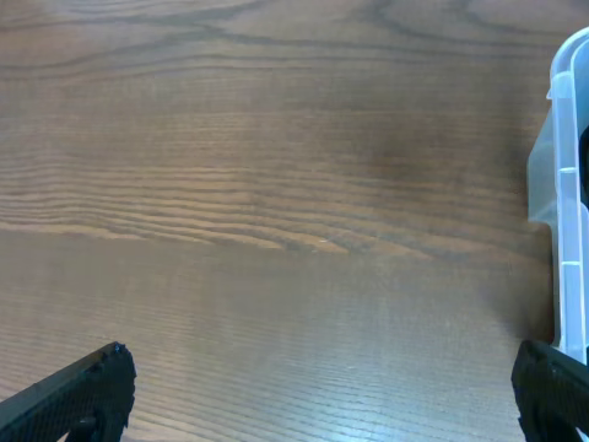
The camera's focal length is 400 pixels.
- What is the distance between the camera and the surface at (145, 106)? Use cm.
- Roughly 47.5 cm.
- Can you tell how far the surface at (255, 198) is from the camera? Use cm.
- Roughly 40.6 cm.
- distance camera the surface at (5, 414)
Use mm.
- Roughly 64 mm.
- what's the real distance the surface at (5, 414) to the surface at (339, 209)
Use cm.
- Roughly 32.8 cm.
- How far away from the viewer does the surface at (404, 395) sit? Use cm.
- Roughly 32.6 cm.
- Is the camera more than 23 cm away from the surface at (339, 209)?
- Yes.
